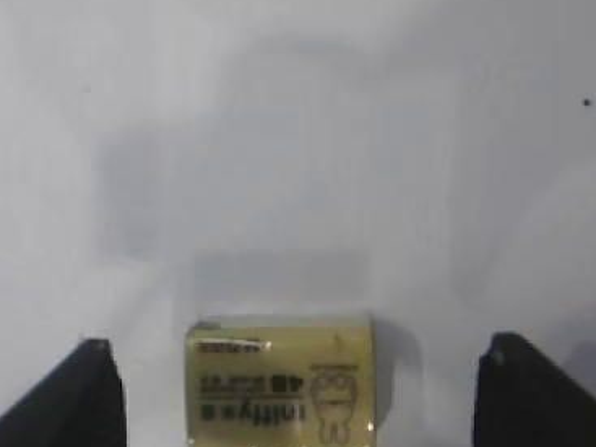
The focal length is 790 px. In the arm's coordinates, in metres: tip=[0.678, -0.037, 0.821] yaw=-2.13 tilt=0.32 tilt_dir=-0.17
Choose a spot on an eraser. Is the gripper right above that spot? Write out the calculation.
Eraser: pixel (280, 387)
Where the gripper would land: (302, 335)
Gap right in the picture: about -0.004 m
Gap up in the picture: about -0.008 m
Picture right, in the arm's axes = (cos(yaw), sin(yaw)) = (cos(-2.13), sin(-2.13)) = (-0.531, -0.848)
Picture up, in the arm's axes = (-sin(yaw), cos(yaw)) = (0.848, -0.531)
Move = gap right * picture right + gap up * picture up = -0.004 * (-0.531, -0.848) + (-0.008) * (0.848, -0.531) = (-0.005, 0.008) m
Goal = tip + move = (0.678, -0.037) + (-0.005, 0.008) = (0.673, -0.029) m
Distance to move = sqrt((-0.005)^2 + 0.008^2) = 0.009 m
Lined up (within 0.02 m)? 0.009 < 0.02, so yes
